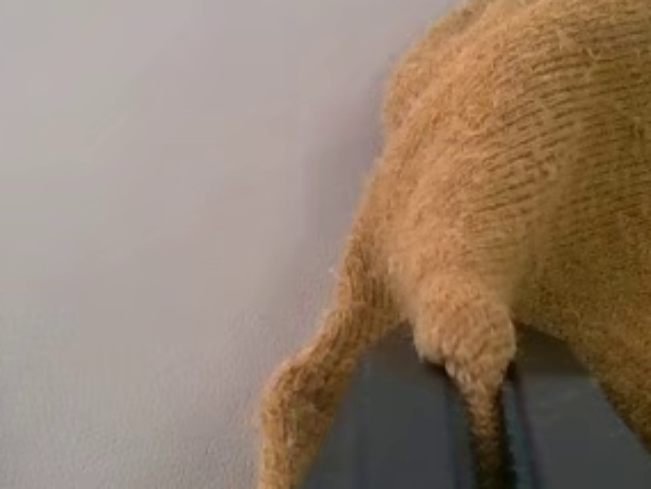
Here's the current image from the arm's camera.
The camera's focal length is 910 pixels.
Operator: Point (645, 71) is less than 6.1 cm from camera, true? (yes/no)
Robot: No
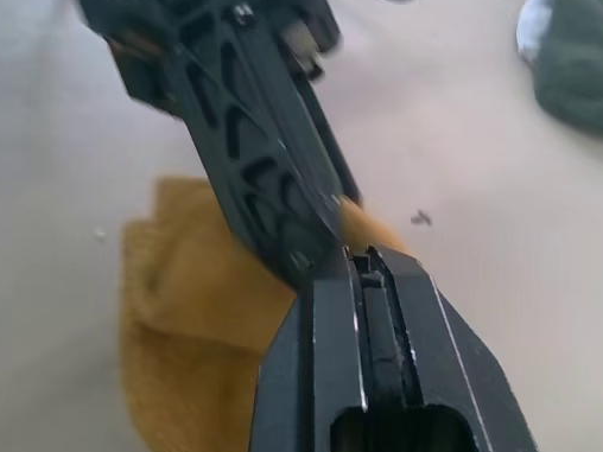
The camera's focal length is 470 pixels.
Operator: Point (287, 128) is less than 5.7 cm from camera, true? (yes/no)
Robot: No
